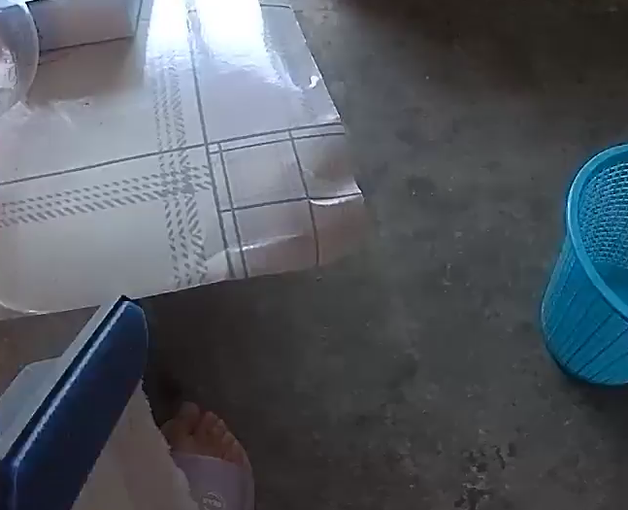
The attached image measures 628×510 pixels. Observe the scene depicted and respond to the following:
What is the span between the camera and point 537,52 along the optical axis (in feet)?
3.33

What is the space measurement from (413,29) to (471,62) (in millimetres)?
132

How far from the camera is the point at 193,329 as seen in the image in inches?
28.67

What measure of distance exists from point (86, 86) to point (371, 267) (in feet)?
1.82

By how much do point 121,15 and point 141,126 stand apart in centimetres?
6.7

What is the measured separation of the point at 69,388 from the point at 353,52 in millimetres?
998

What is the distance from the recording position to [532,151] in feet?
2.90

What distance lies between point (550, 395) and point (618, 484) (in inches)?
5.63

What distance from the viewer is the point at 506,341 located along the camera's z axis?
0.72 metres

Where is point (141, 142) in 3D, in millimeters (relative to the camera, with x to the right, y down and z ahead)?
(-74, -45, 245)

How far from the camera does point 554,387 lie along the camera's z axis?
682mm

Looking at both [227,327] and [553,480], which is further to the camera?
[227,327]

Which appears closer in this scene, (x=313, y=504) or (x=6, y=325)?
(x=6, y=325)

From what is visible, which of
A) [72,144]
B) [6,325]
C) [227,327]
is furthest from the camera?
[227,327]

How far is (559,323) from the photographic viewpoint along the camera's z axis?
646mm

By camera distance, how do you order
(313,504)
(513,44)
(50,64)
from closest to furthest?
(50,64), (313,504), (513,44)

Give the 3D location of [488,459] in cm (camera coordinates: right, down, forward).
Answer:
(19.0, 24.1, 63.9)

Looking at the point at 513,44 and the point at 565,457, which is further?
the point at 513,44

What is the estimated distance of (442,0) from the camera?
3.603ft

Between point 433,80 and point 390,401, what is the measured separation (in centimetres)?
56.0

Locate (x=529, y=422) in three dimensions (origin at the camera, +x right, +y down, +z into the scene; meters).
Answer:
(0.246, 0.206, 0.661)

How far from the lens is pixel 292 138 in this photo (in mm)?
248

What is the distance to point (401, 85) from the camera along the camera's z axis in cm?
96.3
